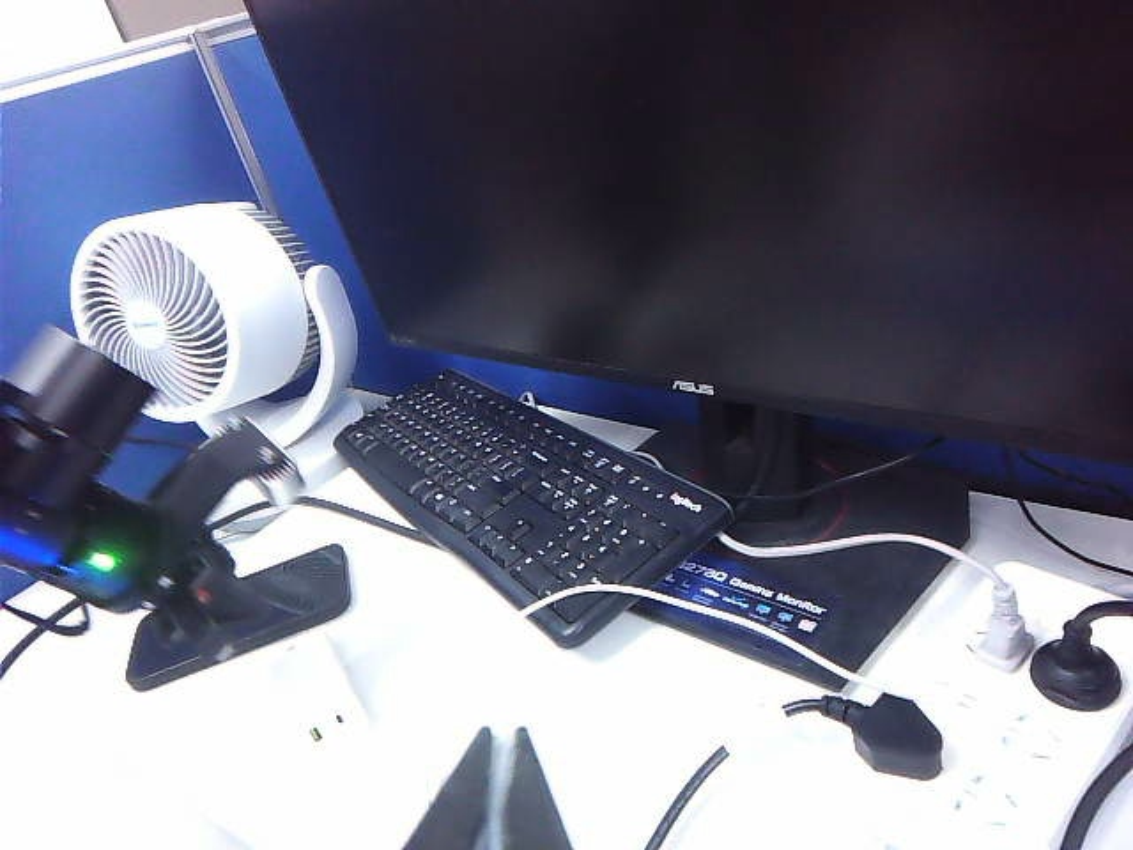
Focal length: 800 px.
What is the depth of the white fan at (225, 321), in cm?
78.9
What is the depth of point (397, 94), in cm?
50.6
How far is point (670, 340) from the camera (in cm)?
48.8
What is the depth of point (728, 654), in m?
0.496
